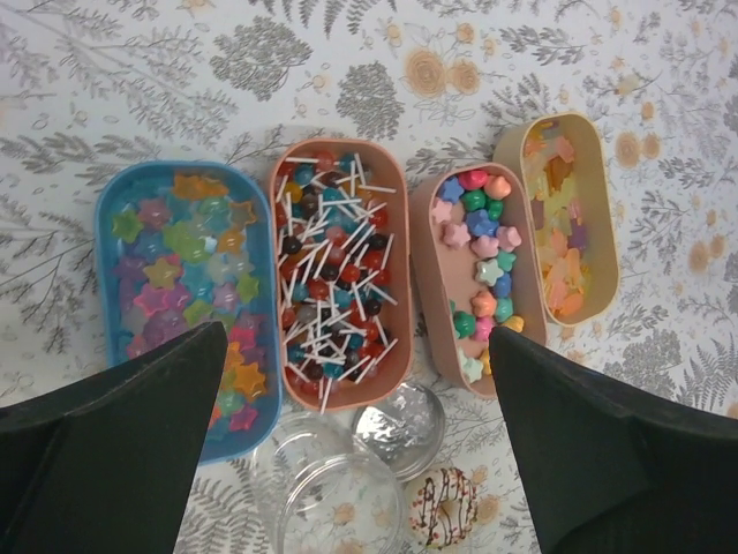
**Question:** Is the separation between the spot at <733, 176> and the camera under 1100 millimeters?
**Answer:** Yep.

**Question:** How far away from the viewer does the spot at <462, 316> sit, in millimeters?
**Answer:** 391 millimeters or so.

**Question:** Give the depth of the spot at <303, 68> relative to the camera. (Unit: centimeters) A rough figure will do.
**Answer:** About 34 centimeters from the camera.

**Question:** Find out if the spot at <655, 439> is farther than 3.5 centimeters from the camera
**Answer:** Yep.

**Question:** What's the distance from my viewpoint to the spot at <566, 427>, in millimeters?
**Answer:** That's 95 millimeters.

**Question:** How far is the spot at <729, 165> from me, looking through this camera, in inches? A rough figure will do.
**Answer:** Its depth is about 22 inches.

